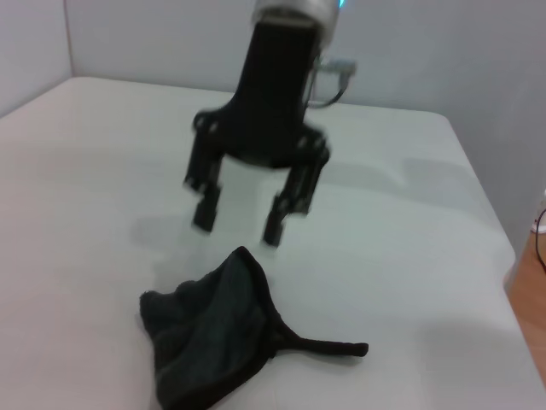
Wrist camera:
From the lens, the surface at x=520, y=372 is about 35.8 centimeters away.
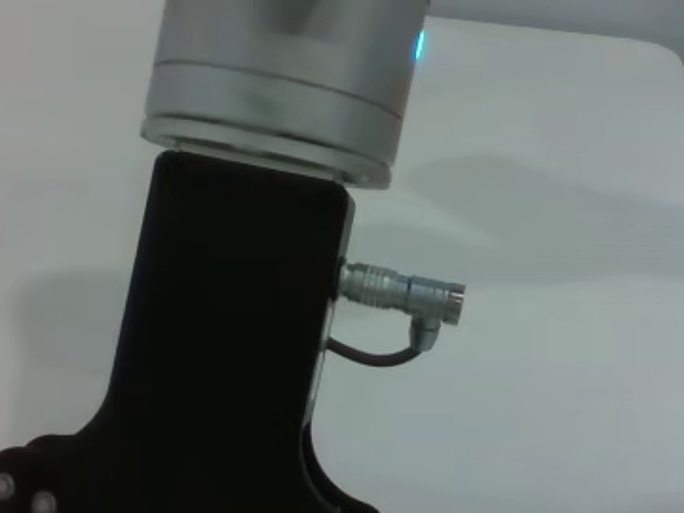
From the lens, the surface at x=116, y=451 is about 23.9 centimeters away.
